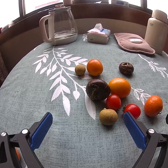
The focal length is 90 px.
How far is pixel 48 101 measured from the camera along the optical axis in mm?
162

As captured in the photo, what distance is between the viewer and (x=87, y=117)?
0.136 meters

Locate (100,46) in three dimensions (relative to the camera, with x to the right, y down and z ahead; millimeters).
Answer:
(63, -152, 325)

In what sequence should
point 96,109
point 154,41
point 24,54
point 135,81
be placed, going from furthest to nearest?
point 24,54 > point 154,41 > point 135,81 > point 96,109

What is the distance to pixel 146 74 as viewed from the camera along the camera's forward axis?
0.203 m

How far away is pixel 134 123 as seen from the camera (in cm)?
7.7

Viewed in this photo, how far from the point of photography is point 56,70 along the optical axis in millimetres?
231

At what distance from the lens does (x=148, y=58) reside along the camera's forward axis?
0.260 meters

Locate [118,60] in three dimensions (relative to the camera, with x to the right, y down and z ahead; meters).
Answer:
(0.106, -0.074, 0.251)

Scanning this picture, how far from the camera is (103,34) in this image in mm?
327

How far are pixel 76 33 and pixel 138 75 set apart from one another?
0.351m

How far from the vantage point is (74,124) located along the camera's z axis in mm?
127

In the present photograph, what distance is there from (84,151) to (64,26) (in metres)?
0.460

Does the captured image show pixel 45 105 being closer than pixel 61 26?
Yes

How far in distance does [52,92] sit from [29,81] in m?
0.085

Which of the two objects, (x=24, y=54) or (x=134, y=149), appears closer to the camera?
(x=134, y=149)

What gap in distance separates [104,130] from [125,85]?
0.266 ft

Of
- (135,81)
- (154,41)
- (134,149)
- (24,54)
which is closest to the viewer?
(134,149)

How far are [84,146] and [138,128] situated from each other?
0.253 ft

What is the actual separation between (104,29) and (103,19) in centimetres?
17.1

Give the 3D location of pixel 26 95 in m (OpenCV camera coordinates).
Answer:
(-0.133, 0.024, 0.172)

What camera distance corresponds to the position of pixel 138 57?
0.866 feet

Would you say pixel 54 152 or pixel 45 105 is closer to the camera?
pixel 54 152
